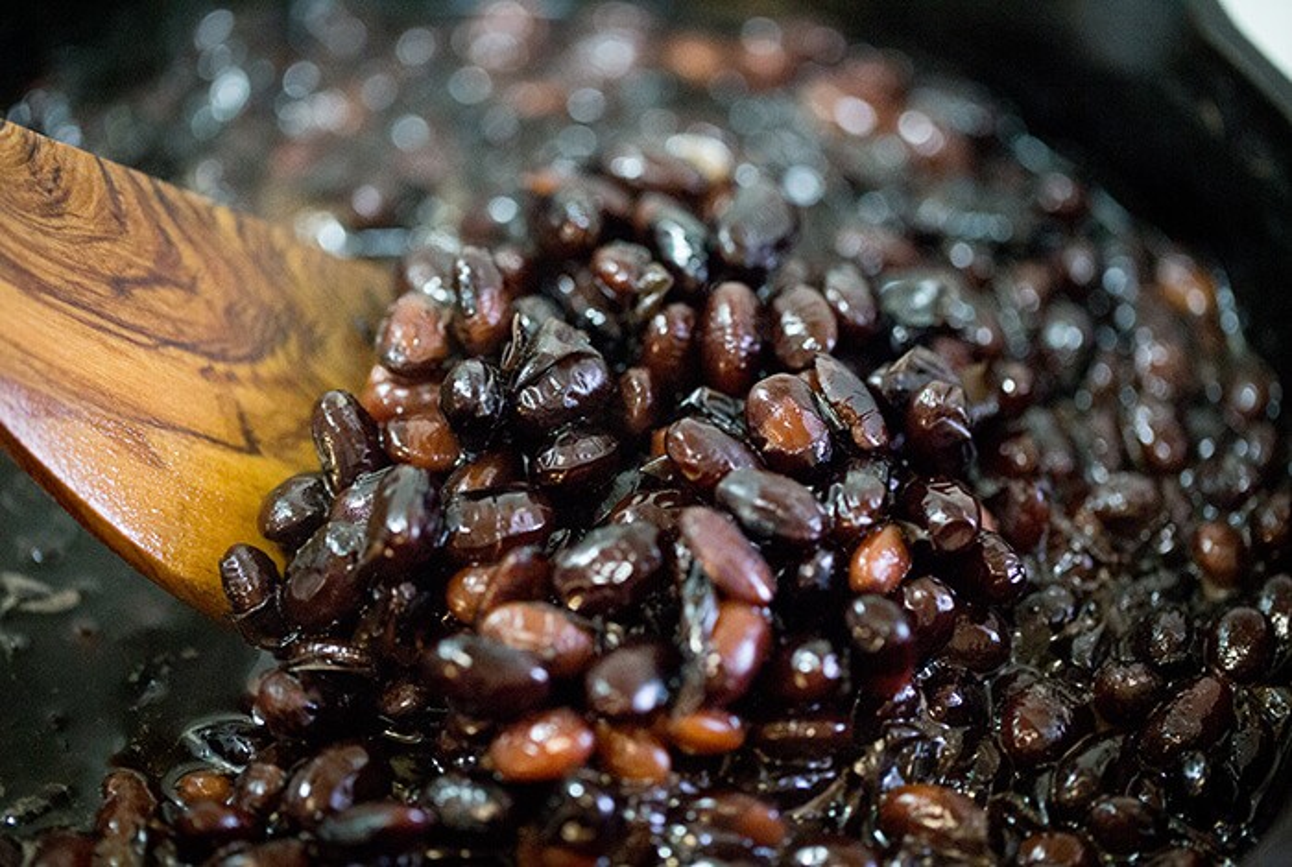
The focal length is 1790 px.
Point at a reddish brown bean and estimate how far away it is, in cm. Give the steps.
Pixel: (729, 338)
Edges: (728, 393), (731, 283)
Apparent size = sqrt((731 - 728)**2 + (393 - 283)**2) = 110 px
True size ~ 1.3 cm
Distance from the camera = focal length * true size / apparent size = 1790 * 1.3 / 110 = 21.2 cm
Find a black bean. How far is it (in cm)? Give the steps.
Pixel: (486, 677)
Edges: (421, 661), (549, 692)
Apparent size = sqrt((549 - 421)**2 + (692 - 661)**2) = 132 px
True size ~ 1.3 cm
Distance from the camera = focal length * true size / apparent size = 1790 * 1.3 / 132 = 17.6 cm
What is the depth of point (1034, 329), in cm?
24.8
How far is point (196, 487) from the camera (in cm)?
20.9
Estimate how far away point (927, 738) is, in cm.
19.6
